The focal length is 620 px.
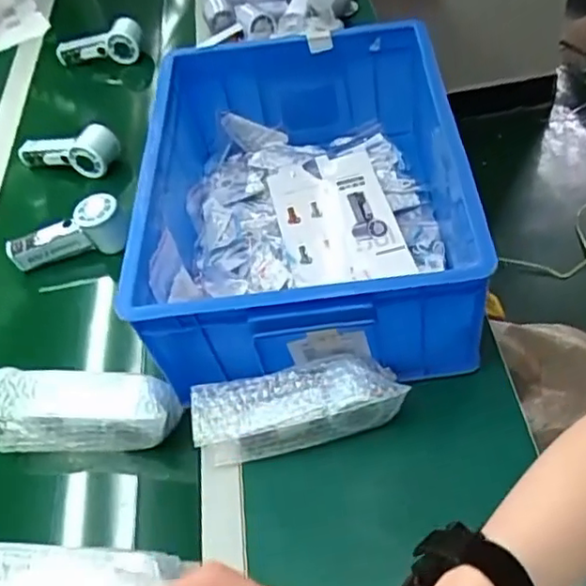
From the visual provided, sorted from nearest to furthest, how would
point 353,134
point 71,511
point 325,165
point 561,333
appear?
point 71,511
point 325,165
point 353,134
point 561,333

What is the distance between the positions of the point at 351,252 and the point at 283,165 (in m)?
0.198

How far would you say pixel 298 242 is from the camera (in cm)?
76.3

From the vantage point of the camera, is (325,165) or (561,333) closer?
(325,165)

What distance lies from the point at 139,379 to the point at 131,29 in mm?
752

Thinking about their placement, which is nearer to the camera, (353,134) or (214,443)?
(214,443)

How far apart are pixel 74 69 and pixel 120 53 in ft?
0.435

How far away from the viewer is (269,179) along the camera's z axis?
852mm

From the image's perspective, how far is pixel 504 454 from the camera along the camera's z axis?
67.4 centimetres

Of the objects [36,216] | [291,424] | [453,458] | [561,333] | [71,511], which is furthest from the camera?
[36,216]

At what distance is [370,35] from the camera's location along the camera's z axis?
33.07 inches

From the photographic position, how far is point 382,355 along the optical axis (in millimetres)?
628

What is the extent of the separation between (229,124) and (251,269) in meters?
0.256

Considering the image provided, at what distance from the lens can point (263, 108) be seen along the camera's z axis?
2.966 ft

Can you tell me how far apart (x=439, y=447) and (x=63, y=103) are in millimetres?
1176

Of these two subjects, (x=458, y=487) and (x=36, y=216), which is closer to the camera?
(x=458, y=487)

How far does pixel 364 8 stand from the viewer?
1279mm

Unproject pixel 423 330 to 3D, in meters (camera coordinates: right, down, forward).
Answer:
(0.130, 0.038, 0.604)

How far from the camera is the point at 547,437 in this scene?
97.2cm

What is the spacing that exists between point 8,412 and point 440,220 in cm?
53.4

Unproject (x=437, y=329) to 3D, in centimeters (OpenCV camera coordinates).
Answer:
(14.5, 3.7, 60.4)

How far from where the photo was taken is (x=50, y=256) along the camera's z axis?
88.7 centimetres

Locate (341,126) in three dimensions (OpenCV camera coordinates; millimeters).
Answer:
(75, -236, 932)
